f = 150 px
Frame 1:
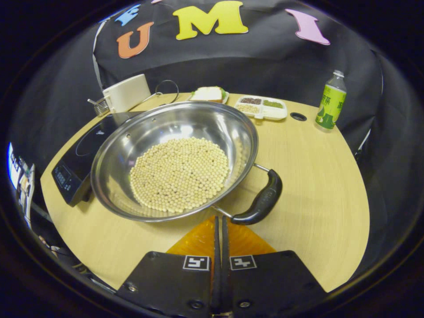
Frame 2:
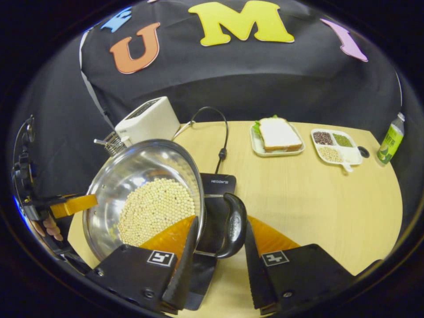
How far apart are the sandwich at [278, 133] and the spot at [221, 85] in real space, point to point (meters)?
0.324 m.
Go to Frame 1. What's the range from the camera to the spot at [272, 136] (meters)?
0.301 m.
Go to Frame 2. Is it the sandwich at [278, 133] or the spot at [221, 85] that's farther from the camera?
The spot at [221, 85].
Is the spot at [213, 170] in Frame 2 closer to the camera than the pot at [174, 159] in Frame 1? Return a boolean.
False
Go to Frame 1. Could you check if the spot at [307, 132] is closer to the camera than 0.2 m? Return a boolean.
False
